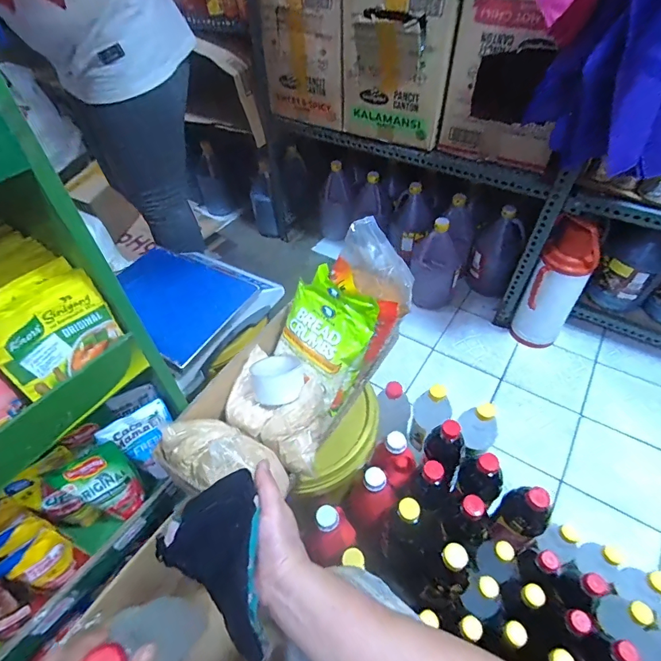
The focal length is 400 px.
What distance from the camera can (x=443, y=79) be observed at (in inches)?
35.33

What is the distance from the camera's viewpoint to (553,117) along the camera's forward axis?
0.77 m

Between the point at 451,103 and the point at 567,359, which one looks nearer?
the point at 451,103

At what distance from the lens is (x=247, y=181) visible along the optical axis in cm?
158.3

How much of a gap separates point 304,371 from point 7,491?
43.2cm

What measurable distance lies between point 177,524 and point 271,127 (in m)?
1.25

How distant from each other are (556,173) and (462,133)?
236 mm

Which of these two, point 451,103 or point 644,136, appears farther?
point 451,103

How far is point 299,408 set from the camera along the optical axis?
61.4 centimetres

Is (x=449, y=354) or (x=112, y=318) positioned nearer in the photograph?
(x=112, y=318)

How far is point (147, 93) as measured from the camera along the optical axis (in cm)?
81.8

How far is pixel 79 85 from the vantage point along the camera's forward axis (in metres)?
0.81

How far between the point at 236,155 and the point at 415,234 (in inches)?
29.43

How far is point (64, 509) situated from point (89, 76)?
78.8 cm

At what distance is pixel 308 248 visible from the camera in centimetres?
155.0

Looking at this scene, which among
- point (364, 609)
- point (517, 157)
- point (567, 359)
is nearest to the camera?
point (364, 609)

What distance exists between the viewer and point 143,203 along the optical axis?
0.98 meters

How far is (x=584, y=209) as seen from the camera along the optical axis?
90.6 cm

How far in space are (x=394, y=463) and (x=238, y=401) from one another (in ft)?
1.18

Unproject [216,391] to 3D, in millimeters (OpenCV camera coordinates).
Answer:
(-191, 101, 677)

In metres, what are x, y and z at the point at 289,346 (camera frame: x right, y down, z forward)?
(-0.070, 0.027, 0.691)

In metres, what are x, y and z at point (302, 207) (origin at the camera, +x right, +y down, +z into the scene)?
(-0.115, -0.507, 1.636)

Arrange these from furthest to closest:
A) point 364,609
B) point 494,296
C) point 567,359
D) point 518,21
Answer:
point 494,296
point 567,359
point 518,21
point 364,609
